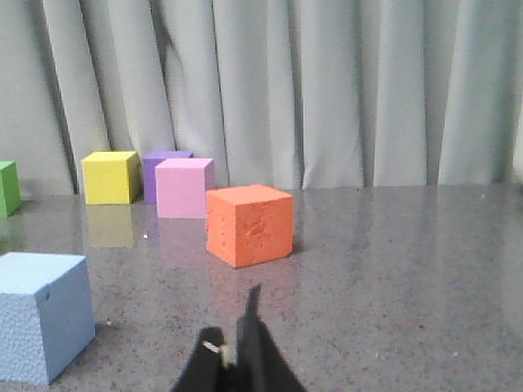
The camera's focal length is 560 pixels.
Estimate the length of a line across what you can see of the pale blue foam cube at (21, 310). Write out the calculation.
Real span ≈ 9.0 cm
Edge pixels: (14, 253), (31, 384)
Span in pixels = √((31 - 14)² + (384 - 253)²) = 132 px
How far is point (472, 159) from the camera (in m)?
0.771
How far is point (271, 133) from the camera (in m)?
0.779
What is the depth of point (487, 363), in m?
0.343
